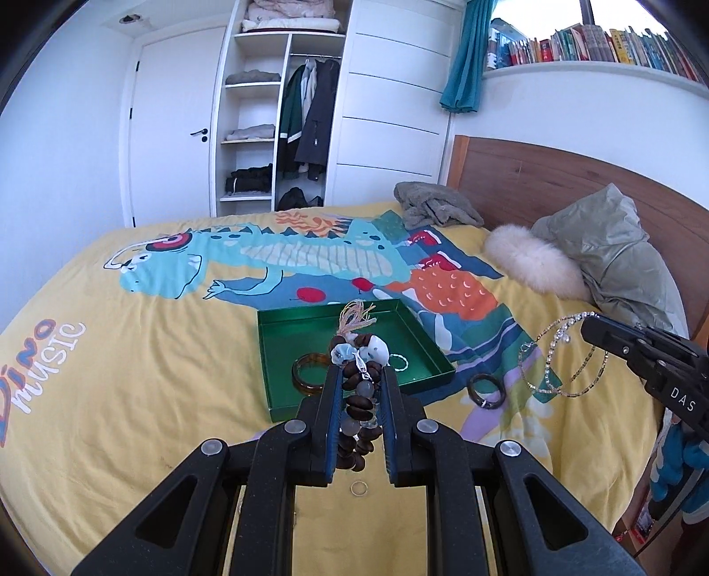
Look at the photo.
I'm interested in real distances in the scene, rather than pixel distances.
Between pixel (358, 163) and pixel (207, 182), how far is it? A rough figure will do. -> About 128 cm
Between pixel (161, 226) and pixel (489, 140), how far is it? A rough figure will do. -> About 161 cm
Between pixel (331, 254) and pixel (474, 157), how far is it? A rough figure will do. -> About 101 cm
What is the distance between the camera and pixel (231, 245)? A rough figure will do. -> About 80 cm
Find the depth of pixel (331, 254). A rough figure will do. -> About 81 cm
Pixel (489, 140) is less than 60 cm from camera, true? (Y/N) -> N
